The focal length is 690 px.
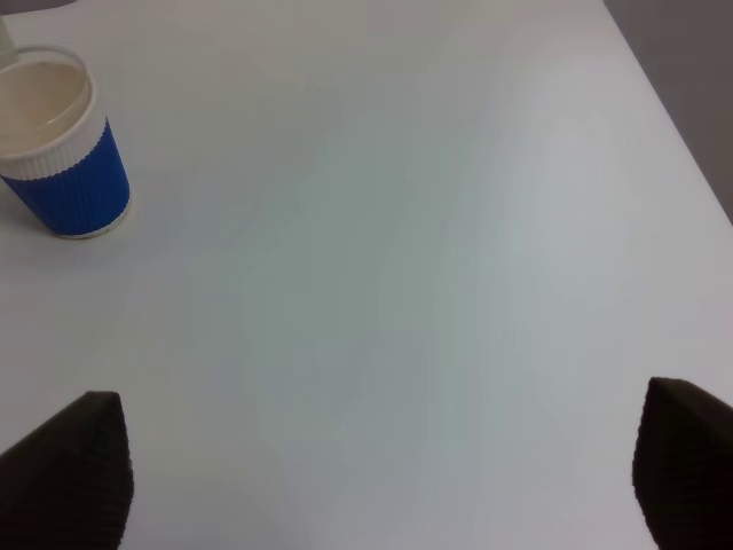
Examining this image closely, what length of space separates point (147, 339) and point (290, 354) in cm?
8.5

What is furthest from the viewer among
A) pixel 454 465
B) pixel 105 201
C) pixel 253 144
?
pixel 253 144

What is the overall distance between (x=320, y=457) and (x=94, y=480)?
0.260 metres

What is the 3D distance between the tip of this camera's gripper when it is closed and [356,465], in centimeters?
24.1

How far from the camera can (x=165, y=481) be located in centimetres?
35.2

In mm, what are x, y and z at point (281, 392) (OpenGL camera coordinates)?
(-45, -62, -379)

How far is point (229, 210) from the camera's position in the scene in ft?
1.513

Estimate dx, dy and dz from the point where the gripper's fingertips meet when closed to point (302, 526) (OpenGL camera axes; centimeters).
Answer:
(-3.4, -8.9, -21.5)

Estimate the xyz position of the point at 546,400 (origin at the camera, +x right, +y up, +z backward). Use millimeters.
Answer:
(98, -64, -369)

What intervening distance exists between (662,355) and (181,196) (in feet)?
1.038

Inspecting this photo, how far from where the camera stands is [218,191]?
47.2 cm

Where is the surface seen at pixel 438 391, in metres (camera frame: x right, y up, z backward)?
(0.040, -0.061, -0.375)

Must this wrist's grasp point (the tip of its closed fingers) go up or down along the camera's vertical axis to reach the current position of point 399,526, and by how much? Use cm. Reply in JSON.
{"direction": "down", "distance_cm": 8.8}

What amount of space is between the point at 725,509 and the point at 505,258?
33.4 centimetres

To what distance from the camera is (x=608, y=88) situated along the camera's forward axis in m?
0.515

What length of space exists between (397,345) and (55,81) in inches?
9.98

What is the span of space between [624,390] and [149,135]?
36.5cm

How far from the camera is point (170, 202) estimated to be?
18.42 inches

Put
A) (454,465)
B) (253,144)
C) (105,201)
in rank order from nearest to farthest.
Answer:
(454,465), (105,201), (253,144)

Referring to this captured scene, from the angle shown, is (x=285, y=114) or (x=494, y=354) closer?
(x=494, y=354)

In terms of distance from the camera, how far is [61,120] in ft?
1.226

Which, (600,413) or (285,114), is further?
(285,114)

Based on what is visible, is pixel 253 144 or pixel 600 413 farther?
pixel 253 144

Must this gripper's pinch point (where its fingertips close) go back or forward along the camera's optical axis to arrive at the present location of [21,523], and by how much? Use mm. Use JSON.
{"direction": "back", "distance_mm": 37}

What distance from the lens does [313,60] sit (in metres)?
0.553

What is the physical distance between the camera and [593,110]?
0.502 metres

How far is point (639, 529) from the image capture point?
328mm
